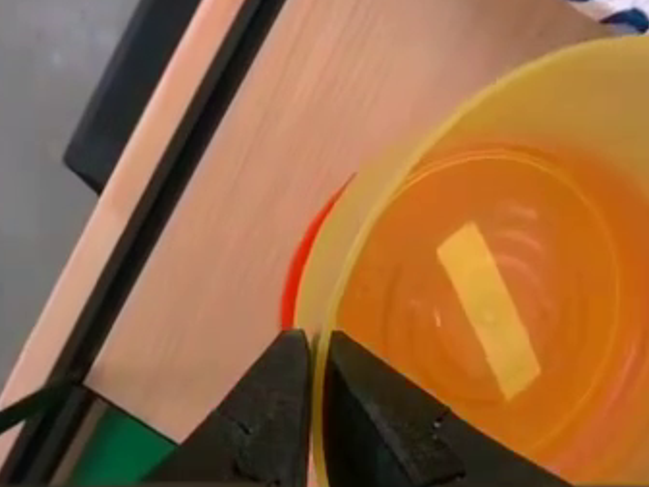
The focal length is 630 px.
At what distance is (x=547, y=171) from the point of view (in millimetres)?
157

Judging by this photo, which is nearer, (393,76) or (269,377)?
(269,377)

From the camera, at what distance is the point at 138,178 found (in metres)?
0.23

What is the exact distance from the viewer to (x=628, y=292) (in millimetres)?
166

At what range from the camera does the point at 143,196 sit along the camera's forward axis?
23.1cm

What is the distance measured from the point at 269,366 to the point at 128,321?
15.6 centimetres

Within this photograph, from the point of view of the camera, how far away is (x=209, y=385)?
0.748 ft

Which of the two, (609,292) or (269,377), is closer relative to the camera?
(269,377)

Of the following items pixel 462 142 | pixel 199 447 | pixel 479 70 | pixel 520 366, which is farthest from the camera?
pixel 479 70

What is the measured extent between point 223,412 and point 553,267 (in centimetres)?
11.4

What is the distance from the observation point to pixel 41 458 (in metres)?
0.27

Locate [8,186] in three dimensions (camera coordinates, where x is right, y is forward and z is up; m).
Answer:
(-0.559, 1.051, 0.101)

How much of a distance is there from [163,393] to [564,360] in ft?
0.46

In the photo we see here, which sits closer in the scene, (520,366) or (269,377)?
(269,377)

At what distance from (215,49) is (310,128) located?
0.154ft

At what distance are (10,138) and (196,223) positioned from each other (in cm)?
97.6

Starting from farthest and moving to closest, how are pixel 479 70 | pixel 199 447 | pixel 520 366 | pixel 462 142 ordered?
pixel 479 70
pixel 520 366
pixel 462 142
pixel 199 447

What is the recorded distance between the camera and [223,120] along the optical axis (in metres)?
0.22

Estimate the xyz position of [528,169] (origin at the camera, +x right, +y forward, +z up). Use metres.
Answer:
(0.048, 0.156, 0.018)

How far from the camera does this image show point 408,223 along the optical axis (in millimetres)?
151

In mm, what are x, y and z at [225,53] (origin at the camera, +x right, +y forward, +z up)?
(-37, 228, 70)

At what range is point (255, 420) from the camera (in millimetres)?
71

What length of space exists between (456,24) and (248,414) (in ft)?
0.59
